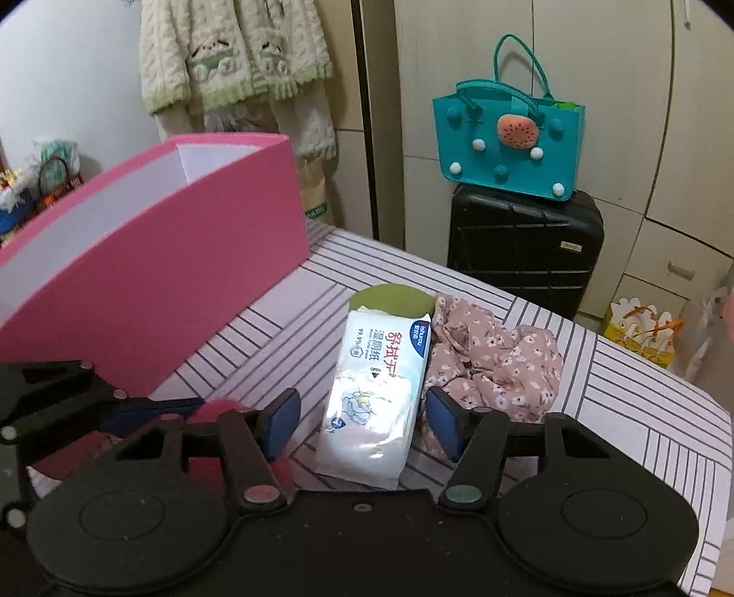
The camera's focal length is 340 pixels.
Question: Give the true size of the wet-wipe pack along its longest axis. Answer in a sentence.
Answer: In the real world, the longest dimension of the wet-wipe pack is about 8 cm.

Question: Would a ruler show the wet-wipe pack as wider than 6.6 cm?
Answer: no

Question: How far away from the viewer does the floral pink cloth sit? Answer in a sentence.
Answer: From the lens, the floral pink cloth is about 16 cm away.

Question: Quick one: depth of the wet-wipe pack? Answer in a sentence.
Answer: The distance between the lens and the wet-wipe pack is 15 cm.

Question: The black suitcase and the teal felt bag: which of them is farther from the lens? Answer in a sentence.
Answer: Out of the black suitcase and the teal felt bag, the one further from the camera is the black suitcase.

